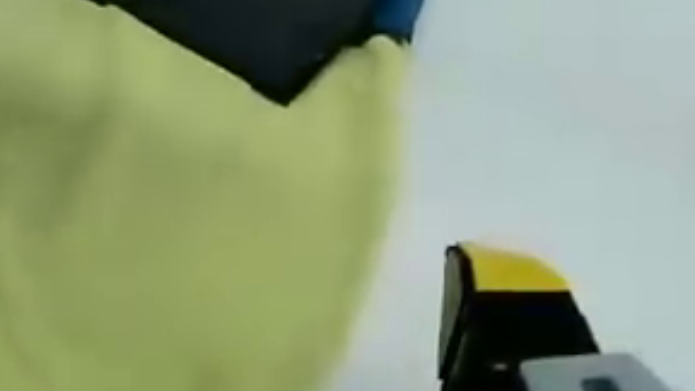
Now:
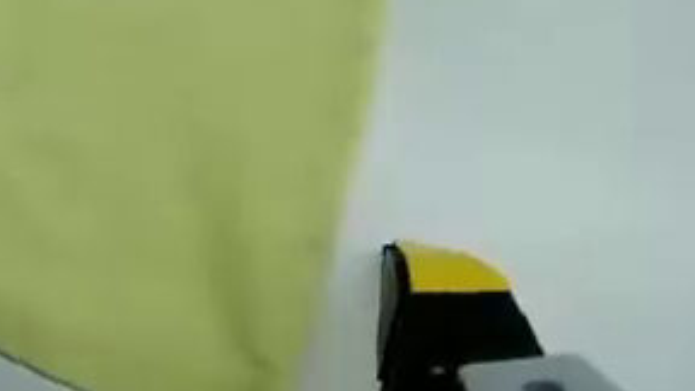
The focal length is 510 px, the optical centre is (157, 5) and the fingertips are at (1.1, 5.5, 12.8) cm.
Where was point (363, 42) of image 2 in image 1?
[359, 274]
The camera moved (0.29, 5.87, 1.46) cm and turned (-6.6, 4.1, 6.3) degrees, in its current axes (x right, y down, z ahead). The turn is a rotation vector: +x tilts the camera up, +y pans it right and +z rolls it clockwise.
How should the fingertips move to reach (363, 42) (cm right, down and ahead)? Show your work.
In image 1: (359, 274)
Lens distortion: too large to triangulate
Depth ≈ 15.0 cm
Right of the camera ≈ 6.4 cm
Down from the camera ≈ 1.2 cm
Offset = (right, down, depth) − fingertips = (6.4, 1.2, 15.0) − (1.1, 5.5, 12.8) = (5.3, -4.3, 2.2) cm
Is that point where the fingertips would close? no
